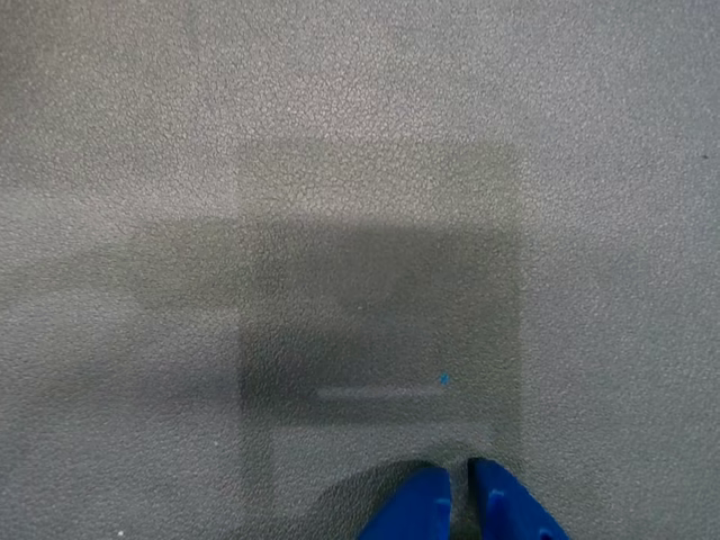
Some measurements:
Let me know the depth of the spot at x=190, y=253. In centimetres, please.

About 9.6 cm

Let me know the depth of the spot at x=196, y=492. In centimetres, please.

About 9.6 cm

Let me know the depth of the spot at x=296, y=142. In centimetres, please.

About 9.7 cm

